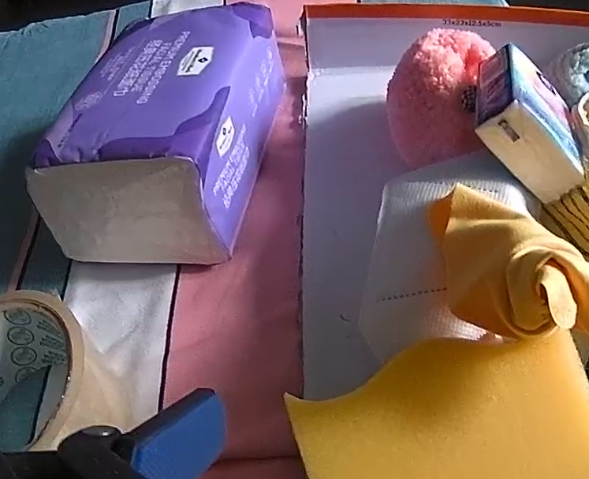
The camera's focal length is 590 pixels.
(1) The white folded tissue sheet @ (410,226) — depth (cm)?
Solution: The white folded tissue sheet @ (410,226) sits about 23.3 centimeters away.
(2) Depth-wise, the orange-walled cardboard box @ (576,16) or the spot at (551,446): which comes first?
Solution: The spot at (551,446) is closer.
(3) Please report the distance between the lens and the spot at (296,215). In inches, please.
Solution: The spot at (296,215) sits about 12.1 inches away.
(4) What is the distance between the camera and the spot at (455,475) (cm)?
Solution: It's roughly 17.5 centimeters from the lens.
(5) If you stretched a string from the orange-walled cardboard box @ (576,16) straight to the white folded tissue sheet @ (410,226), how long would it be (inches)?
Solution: Roughly 9.1 inches in a straight line.
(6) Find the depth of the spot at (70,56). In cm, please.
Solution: It's 47.3 centimeters away.
